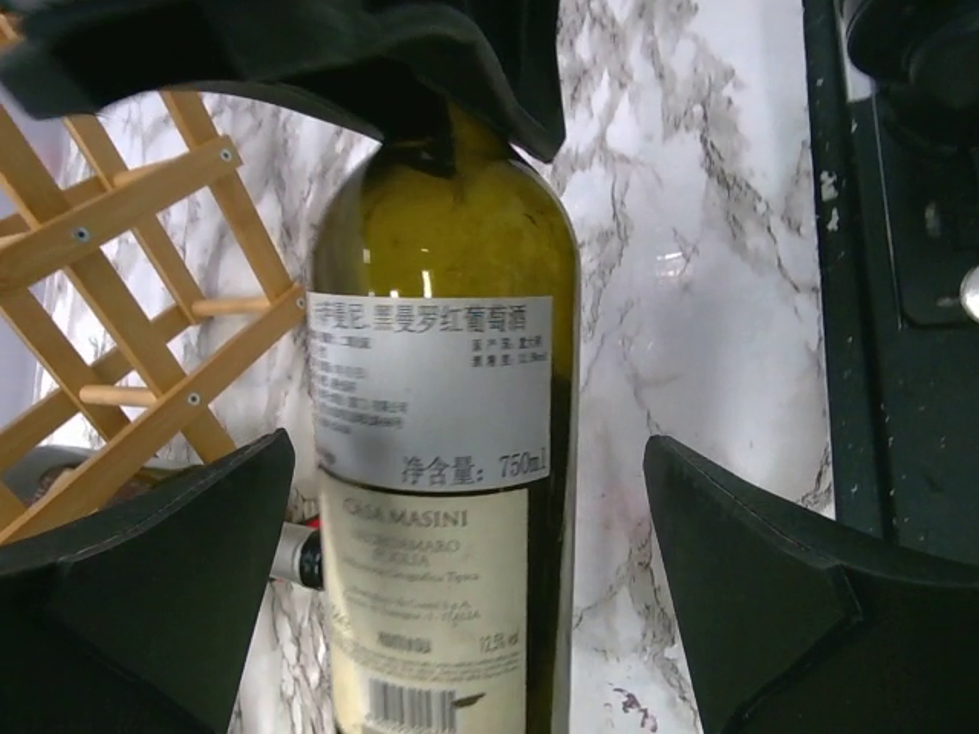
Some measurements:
Q1. How far must the fingertips go to be at the light wooden wine rack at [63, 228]? Spell it out.
A1. Two hundred sixty-one millimetres

Q2. How much farther forward along the gripper's pointing direction is the wine bottle at [444, 294] than the fingertips? Spell it out.
A2. Nineteen millimetres

Q3. Estimate how far the wine bottle at [444, 294] sits to the left or right of the gripper tips. Spell it out.
A3. Left: five millimetres

Q4. left/right distance from the fingertips to the label at [426, 572]
Spell it out.
A4. Left: ten millimetres

